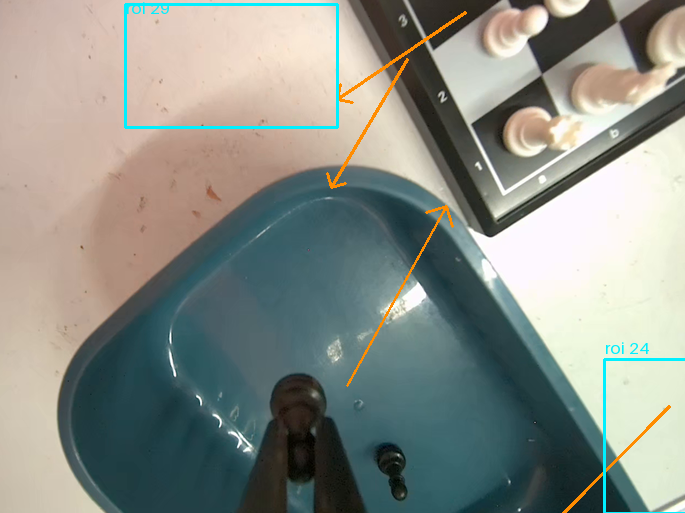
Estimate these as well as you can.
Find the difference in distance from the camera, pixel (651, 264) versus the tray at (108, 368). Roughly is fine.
8 cm
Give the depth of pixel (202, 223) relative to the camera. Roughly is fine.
17 cm
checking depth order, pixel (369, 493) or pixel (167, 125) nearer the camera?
pixel (167, 125)
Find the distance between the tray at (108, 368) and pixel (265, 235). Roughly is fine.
8 cm
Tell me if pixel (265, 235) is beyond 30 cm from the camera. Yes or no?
no
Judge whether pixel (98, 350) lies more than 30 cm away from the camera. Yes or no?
no
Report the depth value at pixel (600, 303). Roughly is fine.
21 cm
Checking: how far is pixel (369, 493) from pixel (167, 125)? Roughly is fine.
22 cm
